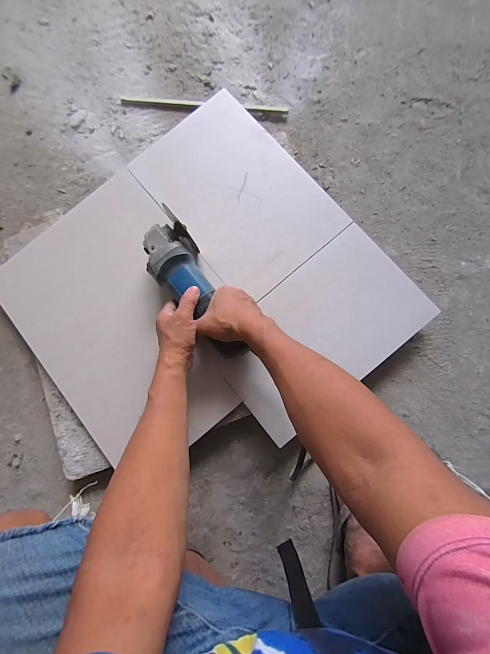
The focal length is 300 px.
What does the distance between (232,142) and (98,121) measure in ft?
1.00

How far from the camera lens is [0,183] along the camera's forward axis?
628 millimetres

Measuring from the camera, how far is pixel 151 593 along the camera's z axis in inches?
9.48

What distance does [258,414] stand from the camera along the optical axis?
0.51 metres

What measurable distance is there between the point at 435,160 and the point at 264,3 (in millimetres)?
487

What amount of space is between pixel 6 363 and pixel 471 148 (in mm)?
991

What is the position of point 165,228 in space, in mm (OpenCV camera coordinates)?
(-132, -163, 504)

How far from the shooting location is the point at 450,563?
16.6cm

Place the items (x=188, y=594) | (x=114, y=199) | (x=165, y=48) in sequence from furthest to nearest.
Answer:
(x=165, y=48) → (x=114, y=199) → (x=188, y=594)

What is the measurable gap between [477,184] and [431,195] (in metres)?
0.09

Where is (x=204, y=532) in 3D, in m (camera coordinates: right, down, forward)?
(-0.072, 0.366, 0.539)

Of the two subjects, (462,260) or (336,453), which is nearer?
(336,453)

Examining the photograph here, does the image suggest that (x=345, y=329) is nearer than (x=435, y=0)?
Yes

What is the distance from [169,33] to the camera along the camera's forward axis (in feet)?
2.11

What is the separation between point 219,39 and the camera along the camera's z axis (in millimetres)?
634

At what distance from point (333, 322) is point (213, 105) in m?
0.48

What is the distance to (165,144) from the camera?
1.934ft

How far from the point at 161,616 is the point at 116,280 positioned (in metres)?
0.48

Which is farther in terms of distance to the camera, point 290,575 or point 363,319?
point 363,319

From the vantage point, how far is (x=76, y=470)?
0.53 metres

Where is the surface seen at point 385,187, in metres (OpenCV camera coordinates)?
(0.268, -0.266, 0.578)

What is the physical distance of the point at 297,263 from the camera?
53.6cm

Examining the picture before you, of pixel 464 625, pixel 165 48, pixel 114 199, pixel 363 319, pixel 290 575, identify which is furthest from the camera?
pixel 165 48
